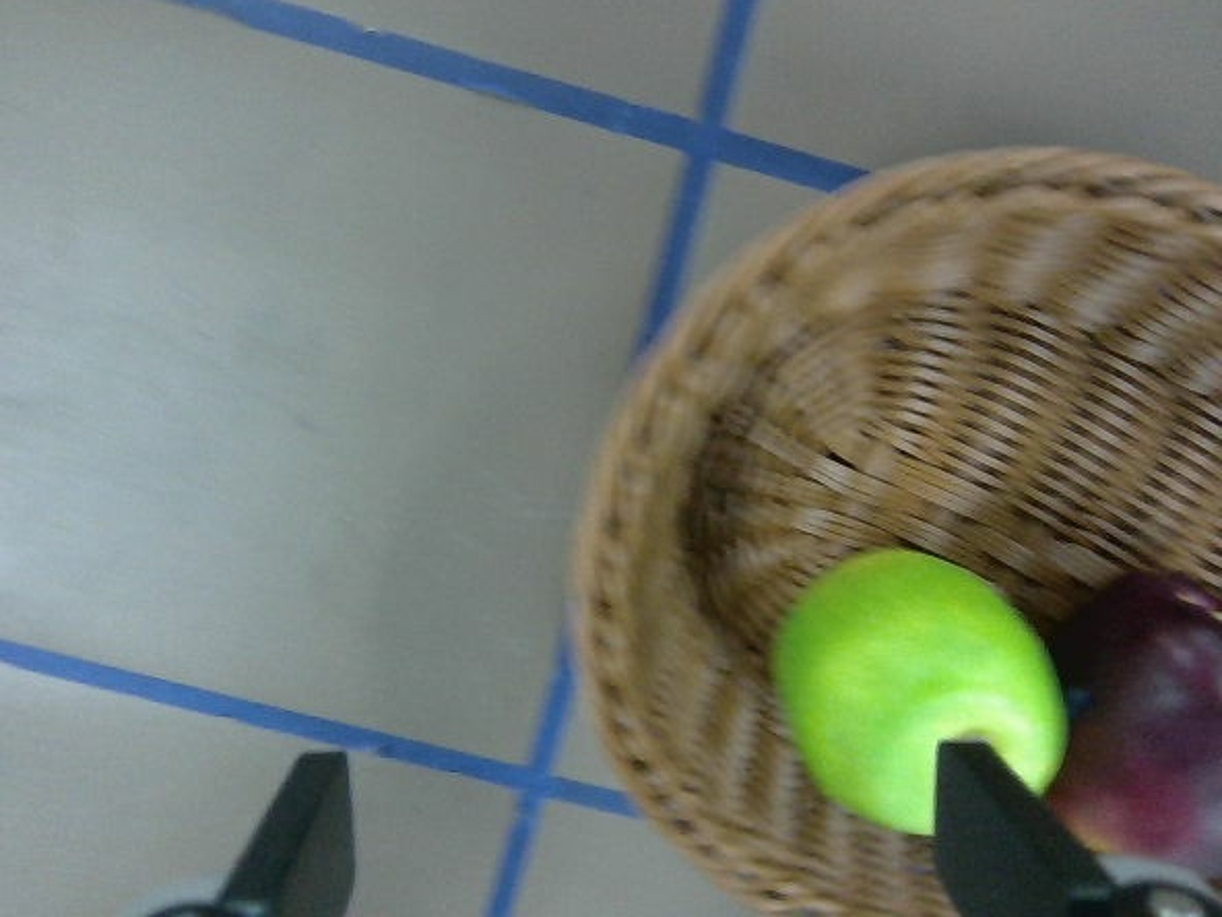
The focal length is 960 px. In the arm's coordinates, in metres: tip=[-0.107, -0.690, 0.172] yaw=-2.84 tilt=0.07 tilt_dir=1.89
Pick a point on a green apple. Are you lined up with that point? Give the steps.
Green apple: at (913, 688)
Spot straight below the gripper: (608, 563)
Error right in the image ≈ 0.087 m
Error up in the image ≈ -0.041 m
Image right, in the arm's axes = (cos(yaw), sin(yaw)) = (cos(-2.84), sin(-2.84)) = (-0.955, -0.297)
Image up, in the arm's axes = (-sin(yaw), cos(yaw)) = (0.297, -0.955)
Move = error right · image right + error up · image up = 0.087 · (-0.955, -0.297) + (-0.041) · (0.297, -0.955) = (-0.095, 0.013) m
Goal = tip + move = (-0.107, -0.690) + (-0.095, 0.013) = (-0.202, -0.677) m
Distance to move = √((-0.095)² + 0.013²) = 0.096 m
Lined up (within 0.02 m)? 0.096 ≥ 0.02, so no
